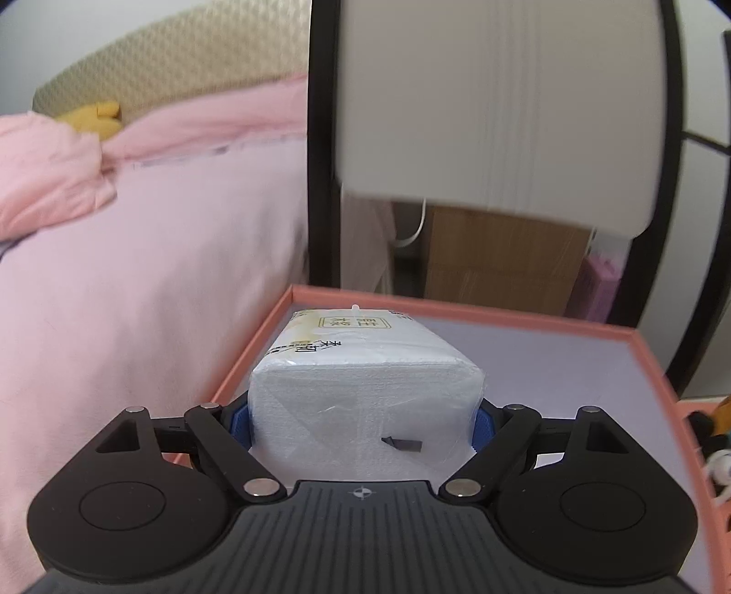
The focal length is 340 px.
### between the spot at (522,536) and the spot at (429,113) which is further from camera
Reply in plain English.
The spot at (429,113), it's more distant.

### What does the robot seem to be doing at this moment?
Holding a white wrapped package

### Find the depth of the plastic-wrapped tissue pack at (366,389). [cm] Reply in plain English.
Roughly 10.6 cm from the viewpoint.

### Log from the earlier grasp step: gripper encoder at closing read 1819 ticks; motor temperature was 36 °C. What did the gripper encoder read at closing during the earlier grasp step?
The gripper encoder read 1819 ticks at closing.

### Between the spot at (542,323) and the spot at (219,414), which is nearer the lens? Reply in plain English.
The spot at (219,414) is closer.

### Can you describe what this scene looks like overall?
It is an indoor room, probably a bedroom, with what looks like a bed covered in pale pink fabric on the left. A light tabletop with a pinkish edge is in front of the camera, and black uprights with a large pale panel stand behind it. In the foreground, two dark gripper jaws are closed around a white wrapped package.

